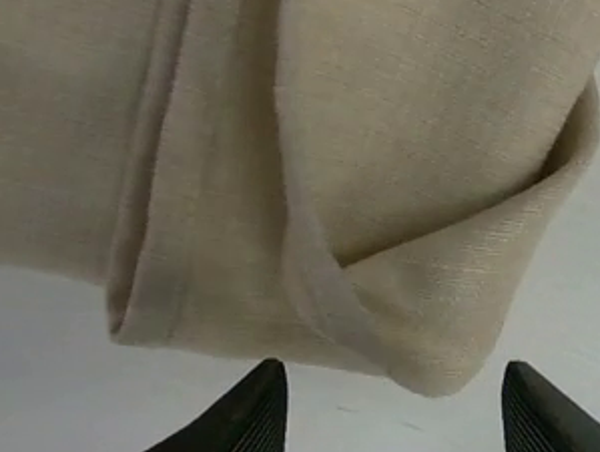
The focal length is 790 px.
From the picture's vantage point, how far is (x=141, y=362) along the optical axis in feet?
0.662

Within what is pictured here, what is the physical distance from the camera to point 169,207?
17.3cm

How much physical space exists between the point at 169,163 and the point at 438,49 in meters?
0.062

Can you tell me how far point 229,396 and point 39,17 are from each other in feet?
0.294

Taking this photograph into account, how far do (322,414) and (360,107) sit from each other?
87 mm

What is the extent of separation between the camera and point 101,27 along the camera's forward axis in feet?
0.559

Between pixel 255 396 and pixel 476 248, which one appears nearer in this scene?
pixel 255 396

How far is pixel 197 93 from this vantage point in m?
0.170

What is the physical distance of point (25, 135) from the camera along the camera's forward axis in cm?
17.8

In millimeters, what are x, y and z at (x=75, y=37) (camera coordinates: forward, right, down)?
(171, -45, -38)

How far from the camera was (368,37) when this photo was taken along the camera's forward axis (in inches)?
6.60

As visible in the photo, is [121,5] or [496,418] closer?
[121,5]

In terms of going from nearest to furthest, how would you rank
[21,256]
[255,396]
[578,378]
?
[255,396] → [21,256] → [578,378]

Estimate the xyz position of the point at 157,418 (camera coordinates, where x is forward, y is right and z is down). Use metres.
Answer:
(0.208, -0.037, 0.050)

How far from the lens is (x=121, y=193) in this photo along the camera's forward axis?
18.3 cm

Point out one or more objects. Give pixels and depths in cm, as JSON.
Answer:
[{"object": "napkin", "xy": [368, 41], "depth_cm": 16.8}]

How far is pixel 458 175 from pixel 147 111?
0.068 meters

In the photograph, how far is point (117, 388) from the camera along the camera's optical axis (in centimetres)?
20.4
